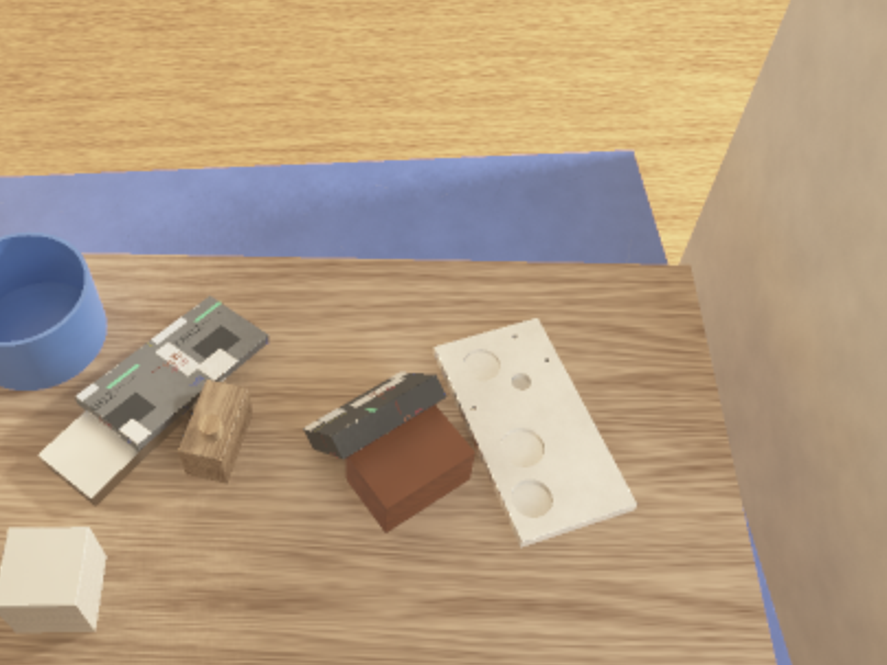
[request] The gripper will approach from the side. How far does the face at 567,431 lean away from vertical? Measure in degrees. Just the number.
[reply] 90
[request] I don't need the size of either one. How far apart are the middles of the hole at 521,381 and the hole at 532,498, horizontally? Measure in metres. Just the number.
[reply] 0.105
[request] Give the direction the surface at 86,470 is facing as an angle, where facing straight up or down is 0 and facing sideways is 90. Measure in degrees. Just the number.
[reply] 0
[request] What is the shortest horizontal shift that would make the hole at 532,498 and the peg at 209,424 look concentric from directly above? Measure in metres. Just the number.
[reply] 0.248
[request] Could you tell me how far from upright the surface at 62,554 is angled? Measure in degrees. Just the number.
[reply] 90
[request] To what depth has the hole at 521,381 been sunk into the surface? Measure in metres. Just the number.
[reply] 0.008
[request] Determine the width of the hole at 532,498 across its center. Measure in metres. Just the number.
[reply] 0.032
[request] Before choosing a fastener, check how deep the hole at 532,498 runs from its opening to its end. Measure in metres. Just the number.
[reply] 0.008
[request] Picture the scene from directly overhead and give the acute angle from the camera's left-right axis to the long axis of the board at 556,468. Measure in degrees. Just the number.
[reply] 69
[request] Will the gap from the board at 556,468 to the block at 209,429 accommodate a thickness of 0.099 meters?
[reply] Yes
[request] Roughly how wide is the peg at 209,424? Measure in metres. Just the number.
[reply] 0.017
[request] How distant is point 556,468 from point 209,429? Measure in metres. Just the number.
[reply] 0.269
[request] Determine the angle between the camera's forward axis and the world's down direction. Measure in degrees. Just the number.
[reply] 35
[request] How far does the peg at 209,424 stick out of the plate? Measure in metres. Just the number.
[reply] 0.013
